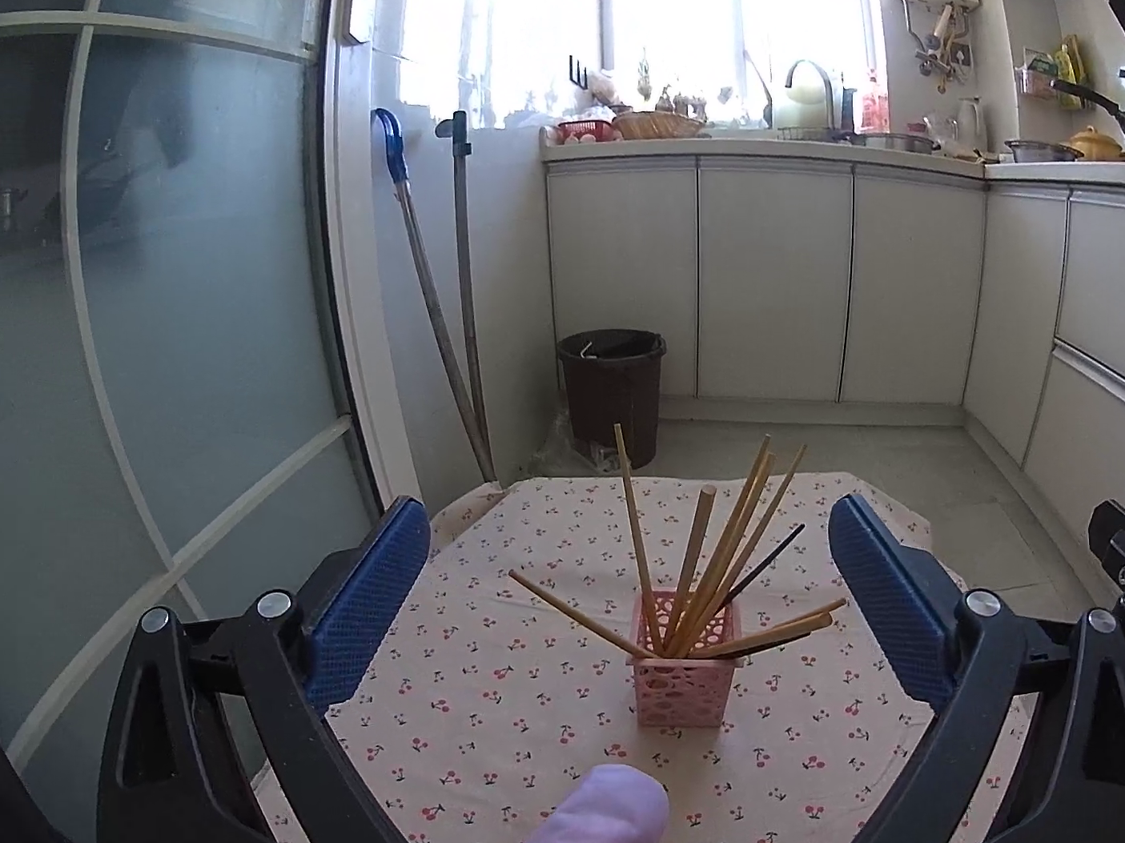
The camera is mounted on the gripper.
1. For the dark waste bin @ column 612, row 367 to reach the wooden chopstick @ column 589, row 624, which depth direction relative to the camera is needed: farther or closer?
closer
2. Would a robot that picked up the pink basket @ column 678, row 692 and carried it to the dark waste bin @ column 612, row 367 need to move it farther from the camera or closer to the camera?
farther
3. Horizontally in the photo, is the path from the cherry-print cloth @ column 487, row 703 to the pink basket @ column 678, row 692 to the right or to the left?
right
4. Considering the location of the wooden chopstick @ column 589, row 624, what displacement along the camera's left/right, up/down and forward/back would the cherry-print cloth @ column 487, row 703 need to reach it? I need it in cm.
right by 9.8 cm, up by 13.6 cm, back by 7.5 cm
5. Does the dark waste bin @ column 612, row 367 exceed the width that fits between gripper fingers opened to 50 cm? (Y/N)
N
